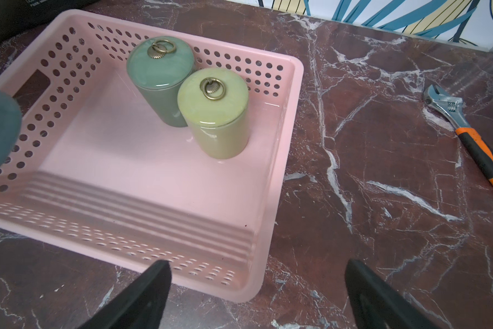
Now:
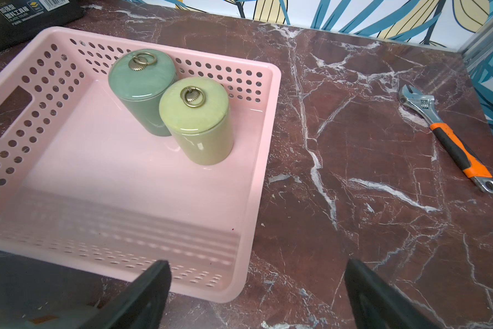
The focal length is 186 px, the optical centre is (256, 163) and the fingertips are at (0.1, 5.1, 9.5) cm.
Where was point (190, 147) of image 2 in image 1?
[206, 140]
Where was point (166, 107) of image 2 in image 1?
[184, 98]
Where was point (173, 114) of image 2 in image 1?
[192, 106]
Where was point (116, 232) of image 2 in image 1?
[130, 220]
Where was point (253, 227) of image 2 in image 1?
[271, 227]
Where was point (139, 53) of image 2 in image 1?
[158, 40]
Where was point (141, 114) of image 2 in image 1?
[157, 103]
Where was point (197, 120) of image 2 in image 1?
[216, 113]
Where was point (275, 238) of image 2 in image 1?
[287, 237]
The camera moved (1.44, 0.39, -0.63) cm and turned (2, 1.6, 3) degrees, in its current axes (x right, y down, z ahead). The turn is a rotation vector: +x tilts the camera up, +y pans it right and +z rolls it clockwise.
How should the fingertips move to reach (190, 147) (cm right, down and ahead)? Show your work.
In image 1: (206, 140)
Lens distortion: small
Corrected for the turn = (206, 140) rotated by (-2, -1.6, -3) degrees = (200, 149)
Disparity in x = 200 - 190 = 10 px
Pixels from centre = 200 - 256 = -56 px
Depth = (focal length * move right - pixels from centre * move ahead) / disparity = (186 * 1.44 - (-56) * (-0.63)) / 10 = (267.84 - 35.28) / 10 = 232.56 / 10 = 23.3 cm
Right of the camera: about -8.3 cm
Down from the camera: about -1.8 cm
From the fingertips = (right, down, depth) - fingertips = (-8.3, -1.8, 23.3) - (0.1, 5.1, 9.5) = (-8.4, -6.9, 13.8) cm
Is that point where the fingertips would close? no
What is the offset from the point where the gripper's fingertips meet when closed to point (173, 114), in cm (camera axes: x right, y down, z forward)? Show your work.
In image 1: (192, 106)
Lens distortion: small
Corrected for the turn = (192, 106) rotated by (-2, -1.6, -3) degrees = (184, 116)
Disparity in x = 184 - 173 = 11 px
Pixels from centre = 184 - 256 = -72 px
Depth = (focal length * move right - pixels from centre * move ahead) / disparity = (186 * 1.44 - (-72) * (-0.63)) / 11 = (267.84 - 45.36) / 11 = 222.48 / 11 = 20.2 cm
Right of the camera: about -9.1 cm
Down from the camera: about -4.9 cm
From the fingertips = (right, down, depth) - fingertips = (-9.1, -4.9, 20.2) - (0.1, 5.1, 9.5) = (-9.2, -10.0, 10.7) cm
Is that point where the fingertips would close? no
